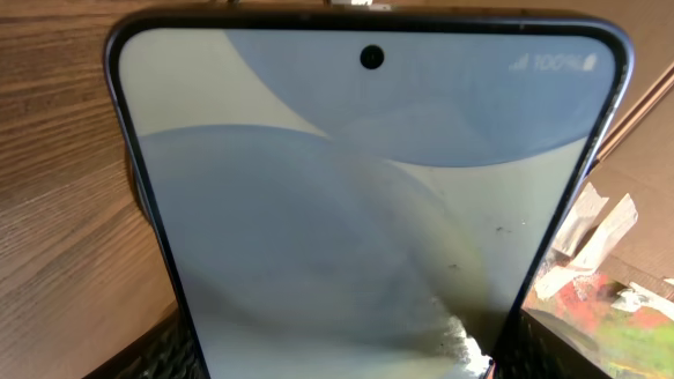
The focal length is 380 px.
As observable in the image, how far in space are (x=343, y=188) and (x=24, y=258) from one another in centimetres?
21.4

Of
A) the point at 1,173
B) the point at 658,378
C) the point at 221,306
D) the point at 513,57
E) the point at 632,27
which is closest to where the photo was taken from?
the point at 513,57

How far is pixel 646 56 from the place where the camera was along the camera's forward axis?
0.633 m

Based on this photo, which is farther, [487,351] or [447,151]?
[487,351]

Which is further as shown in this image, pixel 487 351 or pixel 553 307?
pixel 553 307

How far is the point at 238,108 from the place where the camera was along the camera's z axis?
0.058m

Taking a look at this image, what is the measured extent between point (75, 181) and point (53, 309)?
94 millimetres

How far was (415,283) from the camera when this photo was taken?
78 mm

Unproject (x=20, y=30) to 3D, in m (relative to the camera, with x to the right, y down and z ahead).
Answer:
(-0.121, -0.061, 0.143)

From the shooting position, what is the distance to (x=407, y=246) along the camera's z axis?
0.239ft

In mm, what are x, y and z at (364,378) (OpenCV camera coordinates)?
(7, 49, 97)

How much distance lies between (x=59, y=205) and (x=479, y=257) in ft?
0.709

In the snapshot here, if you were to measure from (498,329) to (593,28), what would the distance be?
64mm

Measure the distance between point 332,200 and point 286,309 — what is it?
0.030m

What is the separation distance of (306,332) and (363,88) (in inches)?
2.26

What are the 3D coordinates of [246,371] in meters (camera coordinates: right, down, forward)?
(-0.023, 0.046, 0.094)

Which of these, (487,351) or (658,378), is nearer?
(487,351)

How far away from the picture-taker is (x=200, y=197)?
66 millimetres

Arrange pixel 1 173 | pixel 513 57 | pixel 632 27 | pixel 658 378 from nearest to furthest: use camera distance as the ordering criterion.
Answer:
pixel 513 57
pixel 1 173
pixel 632 27
pixel 658 378

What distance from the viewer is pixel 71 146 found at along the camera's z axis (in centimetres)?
18.7

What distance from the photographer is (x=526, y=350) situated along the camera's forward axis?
72 millimetres

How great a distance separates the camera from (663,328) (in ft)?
2.826

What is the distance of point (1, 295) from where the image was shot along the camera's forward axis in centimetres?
19.3
